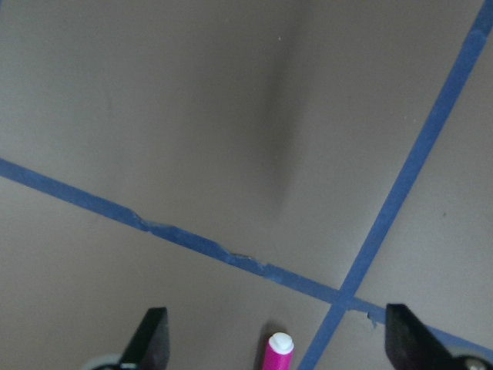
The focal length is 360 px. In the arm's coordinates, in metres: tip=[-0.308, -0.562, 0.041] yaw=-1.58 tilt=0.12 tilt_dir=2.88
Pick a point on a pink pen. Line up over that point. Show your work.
Pink pen: pixel (280, 347)
Where the gripper would land: (271, 270)
Error right in the image ≈ 0.005 m
Error up in the image ≈ -0.048 m
Image right, in the arm's axes = (cos(yaw), sin(yaw)) = (cos(-1.58), sin(-1.58)) = (-0.009, -1.000)
Image up, in the arm's axes = (-sin(yaw), cos(yaw)) = (1.000, -0.009)
Move = error right × image right + error up × image up = 0.005 × (-0.009, -1.000) + (-0.048) × (1.000, -0.009) = (-0.048, -0.005) m
Goal = tip + move = (-0.308, -0.562) + (-0.048, -0.005) = (-0.356, -0.567) m
Length of the move = √((-0.048)² + (-0.005)²) = 0.048 m
Lined up before moving (within 0.02 m)? 0.048 ≥ 0.02, so no
